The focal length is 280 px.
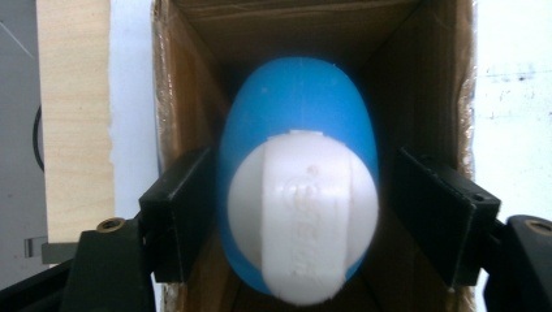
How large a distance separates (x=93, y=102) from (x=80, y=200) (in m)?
0.10

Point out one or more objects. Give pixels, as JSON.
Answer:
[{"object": "white cap", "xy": [300, 195]}]

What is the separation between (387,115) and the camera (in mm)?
145

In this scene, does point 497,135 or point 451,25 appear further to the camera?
point 497,135

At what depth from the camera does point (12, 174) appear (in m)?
0.99

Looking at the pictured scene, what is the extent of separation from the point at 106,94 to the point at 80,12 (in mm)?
85

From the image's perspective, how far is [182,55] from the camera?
10.1 centimetres

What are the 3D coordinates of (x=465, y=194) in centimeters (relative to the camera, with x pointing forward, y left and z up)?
(6.5, -4.4, -0.9)

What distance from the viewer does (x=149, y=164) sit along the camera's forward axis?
0.26m

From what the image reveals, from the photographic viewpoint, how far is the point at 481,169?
24.7 centimetres

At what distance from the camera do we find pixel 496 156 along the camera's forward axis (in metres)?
0.25

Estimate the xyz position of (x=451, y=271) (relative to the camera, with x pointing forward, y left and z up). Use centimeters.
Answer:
(6.9, -4.3, -2.8)

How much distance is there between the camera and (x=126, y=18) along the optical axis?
264 mm

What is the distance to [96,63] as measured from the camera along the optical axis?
276 millimetres

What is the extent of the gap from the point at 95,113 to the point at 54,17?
0.10 meters

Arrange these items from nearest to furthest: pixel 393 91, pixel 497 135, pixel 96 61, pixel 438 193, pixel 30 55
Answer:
pixel 438 193, pixel 393 91, pixel 497 135, pixel 96 61, pixel 30 55

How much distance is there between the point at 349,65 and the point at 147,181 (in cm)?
20.4

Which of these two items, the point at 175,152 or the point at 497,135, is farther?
the point at 497,135
